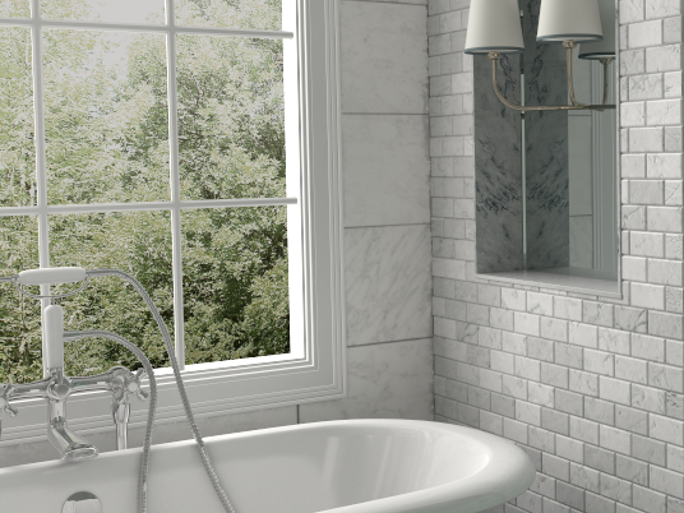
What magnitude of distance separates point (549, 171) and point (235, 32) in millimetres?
1057

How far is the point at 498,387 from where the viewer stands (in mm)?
3492

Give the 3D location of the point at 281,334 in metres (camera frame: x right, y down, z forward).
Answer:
(-0.48, 0.62, 9.18)

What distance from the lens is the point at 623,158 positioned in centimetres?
290

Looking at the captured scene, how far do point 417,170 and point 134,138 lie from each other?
5.14 metres

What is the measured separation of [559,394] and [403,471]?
50cm

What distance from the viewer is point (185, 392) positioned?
3204 mm

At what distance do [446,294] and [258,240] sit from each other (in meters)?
5.39

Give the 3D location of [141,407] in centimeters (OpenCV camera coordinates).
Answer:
(-58, 44, 340)

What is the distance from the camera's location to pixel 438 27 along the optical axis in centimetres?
368

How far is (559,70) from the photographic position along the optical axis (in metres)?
3.41

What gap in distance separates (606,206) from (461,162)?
0.55 m

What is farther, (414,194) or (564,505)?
(414,194)

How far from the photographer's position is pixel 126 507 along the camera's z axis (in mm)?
3088

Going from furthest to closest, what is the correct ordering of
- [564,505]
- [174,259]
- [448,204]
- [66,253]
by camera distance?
[66,253], [448,204], [174,259], [564,505]

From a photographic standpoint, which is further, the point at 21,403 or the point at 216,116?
the point at 216,116

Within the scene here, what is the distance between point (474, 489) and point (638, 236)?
78 centimetres

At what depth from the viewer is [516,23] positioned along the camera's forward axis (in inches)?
129

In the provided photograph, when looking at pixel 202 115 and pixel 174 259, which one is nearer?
pixel 174 259

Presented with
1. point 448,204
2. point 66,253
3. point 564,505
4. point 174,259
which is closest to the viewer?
point 564,505

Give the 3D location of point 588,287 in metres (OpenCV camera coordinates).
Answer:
(0.69, 0.09, 3.10)

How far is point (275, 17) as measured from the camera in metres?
8.97

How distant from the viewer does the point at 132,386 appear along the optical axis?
3089mm
